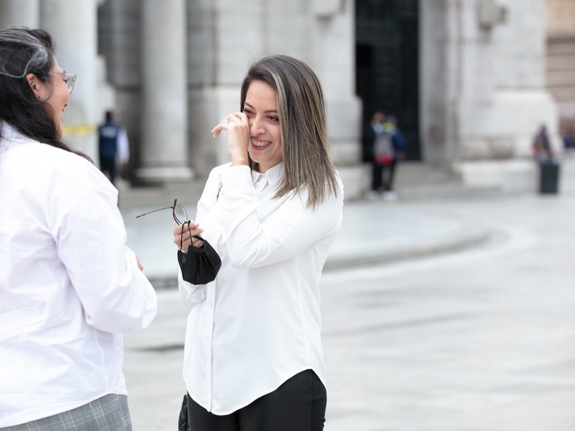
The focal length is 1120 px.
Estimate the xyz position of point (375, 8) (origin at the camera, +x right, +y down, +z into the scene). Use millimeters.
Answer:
(2137, -5025, 27188)

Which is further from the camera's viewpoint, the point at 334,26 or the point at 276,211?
the point at 334,26

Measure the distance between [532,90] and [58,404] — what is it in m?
28.7

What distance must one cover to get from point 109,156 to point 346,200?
20.1 feet

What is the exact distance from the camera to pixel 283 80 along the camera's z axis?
3.17 metres

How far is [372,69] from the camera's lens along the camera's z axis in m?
27.7

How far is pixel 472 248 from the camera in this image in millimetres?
15747

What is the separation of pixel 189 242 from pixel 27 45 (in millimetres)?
721

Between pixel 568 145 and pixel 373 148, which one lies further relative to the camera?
pixel 568 145

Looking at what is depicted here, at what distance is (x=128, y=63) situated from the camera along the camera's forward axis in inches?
891

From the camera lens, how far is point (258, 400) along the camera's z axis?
10.2 ft

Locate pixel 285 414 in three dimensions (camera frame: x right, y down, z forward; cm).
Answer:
(-1, 55, 312)

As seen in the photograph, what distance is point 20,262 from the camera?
102 inches

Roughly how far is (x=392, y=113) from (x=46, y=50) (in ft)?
84.3

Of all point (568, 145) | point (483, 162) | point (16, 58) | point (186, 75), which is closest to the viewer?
point (16, 58)

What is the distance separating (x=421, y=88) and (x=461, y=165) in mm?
2238

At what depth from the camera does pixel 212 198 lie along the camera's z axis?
3.29 metres

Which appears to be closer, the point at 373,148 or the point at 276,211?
the point at 276,211

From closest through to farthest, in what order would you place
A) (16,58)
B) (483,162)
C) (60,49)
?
(16,58), (60,49), (483,162)

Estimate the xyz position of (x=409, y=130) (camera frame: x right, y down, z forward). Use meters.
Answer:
(3.06, -2.14, 28.21)

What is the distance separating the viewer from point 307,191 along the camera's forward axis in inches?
126

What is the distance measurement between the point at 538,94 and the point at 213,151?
11.5 m

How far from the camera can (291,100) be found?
10.4 feet
